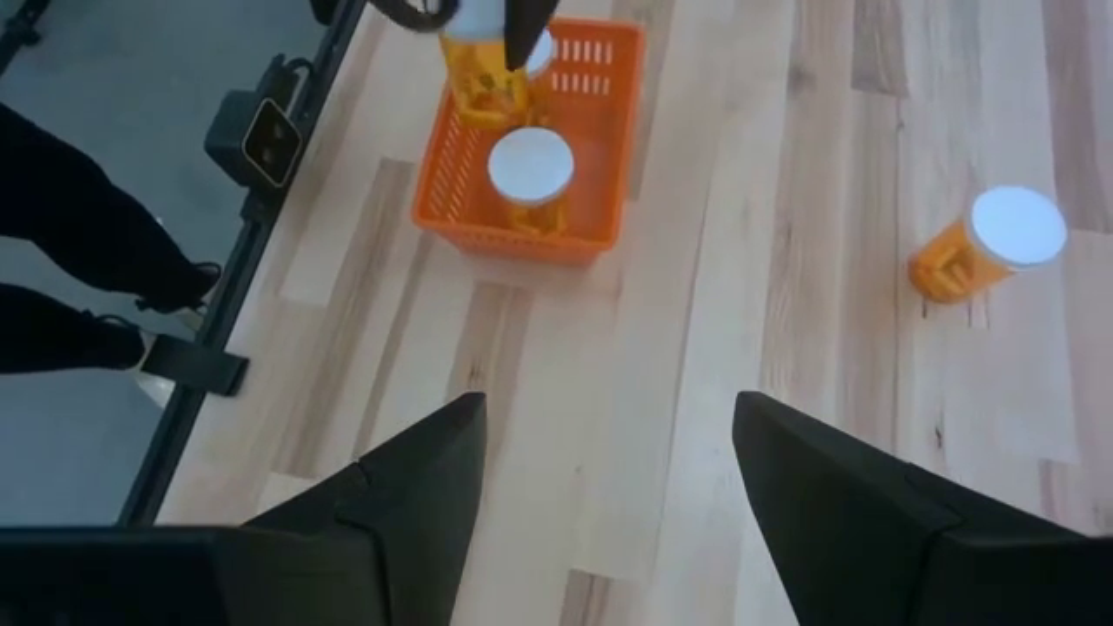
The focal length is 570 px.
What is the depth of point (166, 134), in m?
1.109
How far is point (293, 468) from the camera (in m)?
0.317
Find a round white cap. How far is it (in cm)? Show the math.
Pixel: (1018, 225)
Edge pixels: (986, 193), (1051, 258)
Apparent size = √((1051 - 986)² + (258 - 193)²) = 92 px
Real size ≈ 4.3 cm
Depth = focal length × real size / apparent size = 570 × 4.3 / 92 = 26.6 cm
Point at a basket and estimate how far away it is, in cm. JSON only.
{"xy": [604, 124], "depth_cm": 38.4}
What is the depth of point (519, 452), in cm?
31.7
